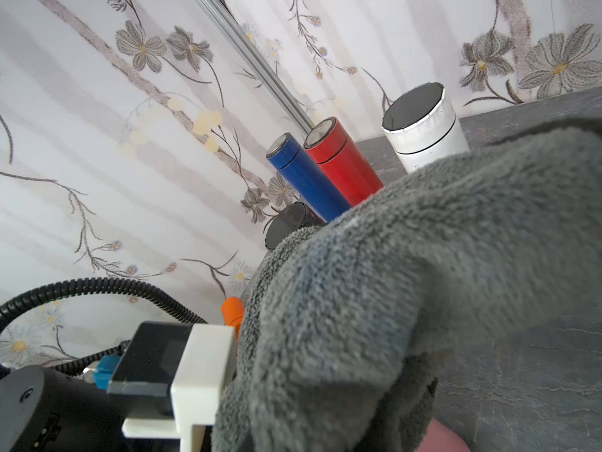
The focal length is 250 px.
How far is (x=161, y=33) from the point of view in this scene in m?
0.603

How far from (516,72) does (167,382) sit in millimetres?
614

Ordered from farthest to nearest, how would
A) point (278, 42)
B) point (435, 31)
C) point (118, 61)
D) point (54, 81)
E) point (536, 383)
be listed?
point (278, 42), point (118, 61), point (54, 81), point (435, 31), point (536, 383)

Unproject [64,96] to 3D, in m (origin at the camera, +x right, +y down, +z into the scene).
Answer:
(-0.485, -0.247, 0.526)

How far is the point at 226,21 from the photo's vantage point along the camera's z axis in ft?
2.148

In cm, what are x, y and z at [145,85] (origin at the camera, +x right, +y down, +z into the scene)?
(-36.4, -30.8, 59.6)

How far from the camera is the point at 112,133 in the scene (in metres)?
0.572

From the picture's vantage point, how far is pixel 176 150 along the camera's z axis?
2.113 feet

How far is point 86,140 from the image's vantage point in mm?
550

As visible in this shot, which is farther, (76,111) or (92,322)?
(92,322)

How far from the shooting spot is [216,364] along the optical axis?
0.115m

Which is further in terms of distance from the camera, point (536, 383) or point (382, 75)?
point (382, 75)

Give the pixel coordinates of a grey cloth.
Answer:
(429, 273)

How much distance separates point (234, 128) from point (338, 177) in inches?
17.95

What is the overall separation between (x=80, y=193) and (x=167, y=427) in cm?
61.9

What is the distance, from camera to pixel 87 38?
1.758ft

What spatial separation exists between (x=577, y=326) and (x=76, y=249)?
821 millimetres

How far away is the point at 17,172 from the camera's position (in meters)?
0.502
